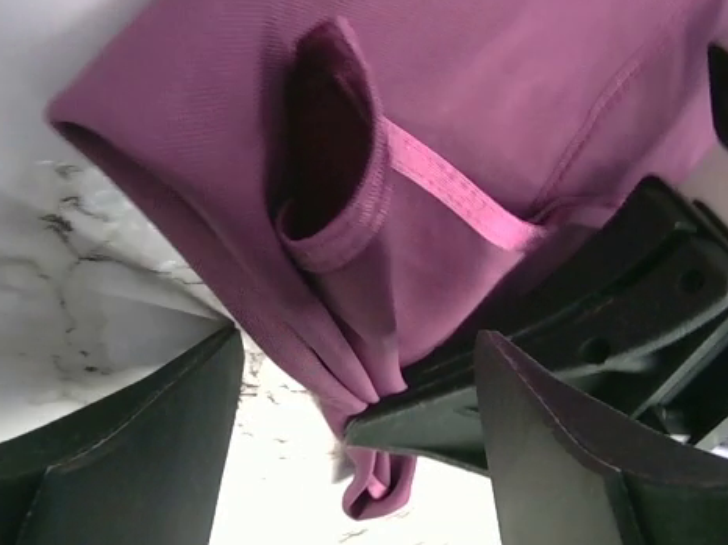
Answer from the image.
Nearer to camera: the spot at <708, 414>, or the spot at <39, 403>?
Answer: the spot at <39, 403>
The spot at <132, 55> is how far from the camera in centimeters?
Answer: about 9.1 centimetres
With the spot at <250, 114> as zero, what's the depth of the spot at <528, 245> in centimeters?
Answer: about 7.2 centimetres
For the log: distance between the spot at <250, 114> and the spot at <528, 245> in centimeters?
Answer: about 10.2 centimetres
How long would a straight line from the spot at <375, 352> to the spot at <132, 55> be in centimeters?
Answer: about 10.0 centimetres
